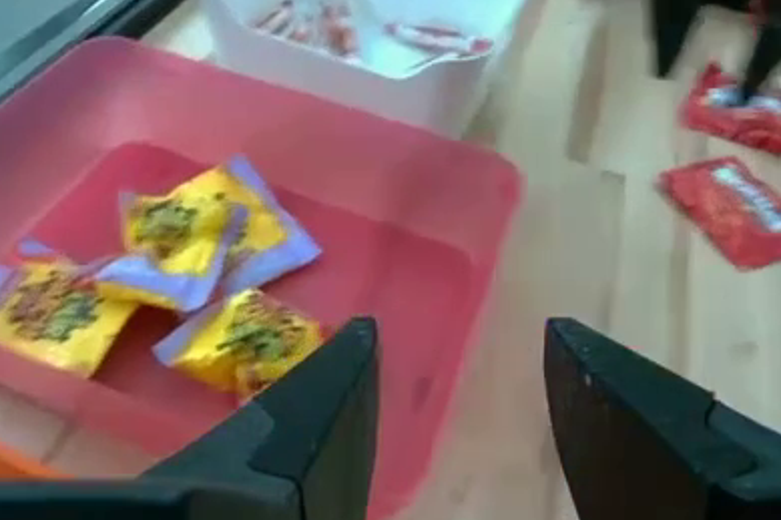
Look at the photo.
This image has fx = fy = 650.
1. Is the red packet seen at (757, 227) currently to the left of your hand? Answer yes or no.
No.
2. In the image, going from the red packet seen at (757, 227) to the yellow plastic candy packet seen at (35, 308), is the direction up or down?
down
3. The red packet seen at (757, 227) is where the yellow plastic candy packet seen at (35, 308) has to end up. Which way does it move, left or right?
right
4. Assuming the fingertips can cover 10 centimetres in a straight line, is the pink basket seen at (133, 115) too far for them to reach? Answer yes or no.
Yes.
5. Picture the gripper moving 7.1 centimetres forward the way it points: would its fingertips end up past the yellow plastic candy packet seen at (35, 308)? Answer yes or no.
No.
